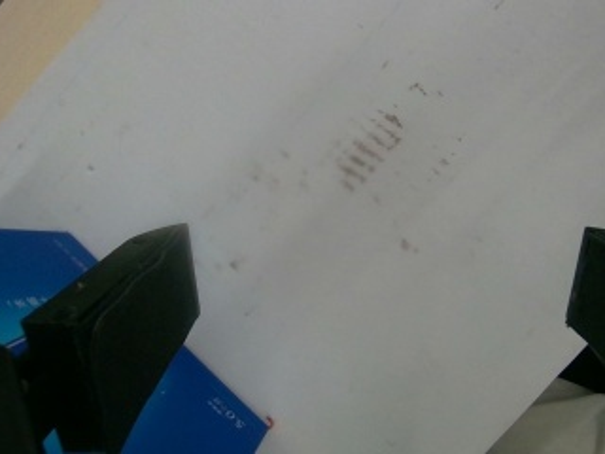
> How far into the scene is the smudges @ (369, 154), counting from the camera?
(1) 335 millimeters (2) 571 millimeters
1
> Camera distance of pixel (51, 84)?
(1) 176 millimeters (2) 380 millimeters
2
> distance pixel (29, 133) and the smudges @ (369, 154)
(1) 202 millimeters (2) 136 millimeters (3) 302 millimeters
3
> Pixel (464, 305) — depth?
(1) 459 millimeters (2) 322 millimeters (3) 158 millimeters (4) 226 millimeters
2
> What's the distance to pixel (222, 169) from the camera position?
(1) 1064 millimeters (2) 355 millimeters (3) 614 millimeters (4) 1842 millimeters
2
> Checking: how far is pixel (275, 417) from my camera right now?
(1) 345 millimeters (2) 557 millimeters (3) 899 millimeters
1
